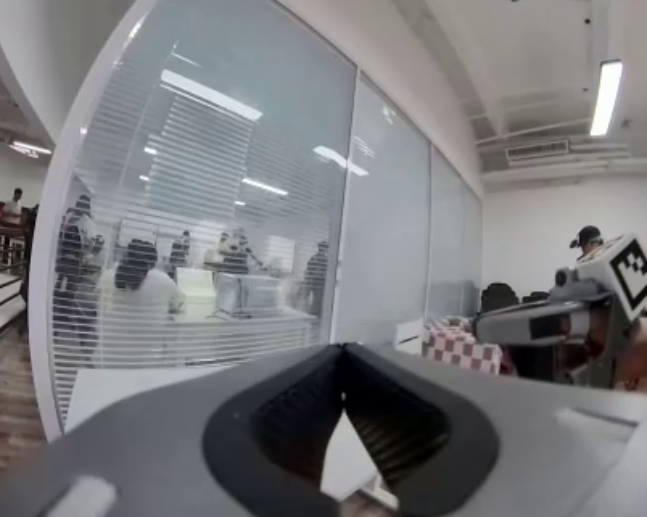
(1) distance from camera to point column 261, row 57? Reply in plain English.
Solution: Its depth is about 0.8 m.
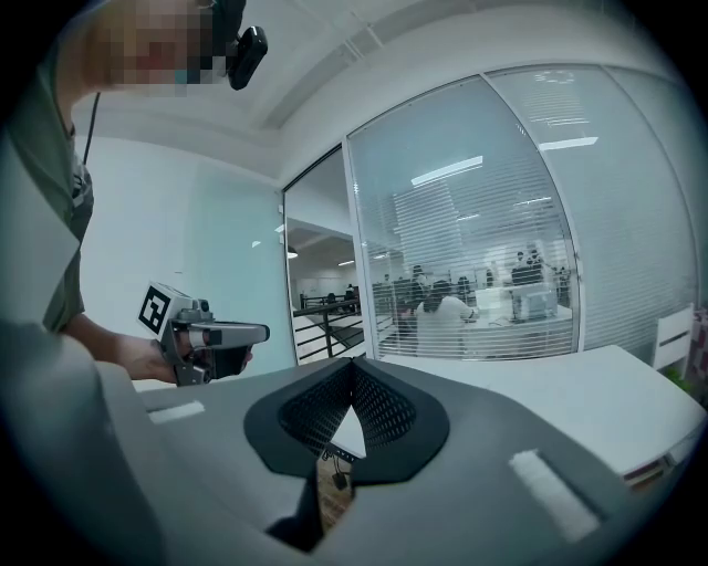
(2) distance from camera to point column 271, row 311? Reply in plain English.
Solution: Its depth is about 1.5 m.
